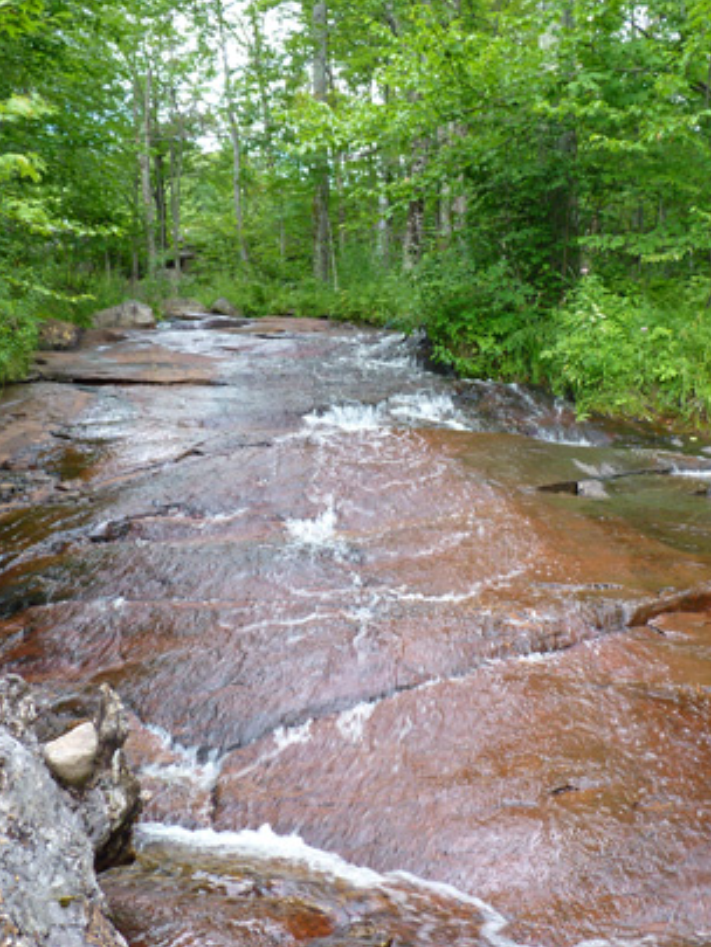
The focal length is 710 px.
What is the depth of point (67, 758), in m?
2.330
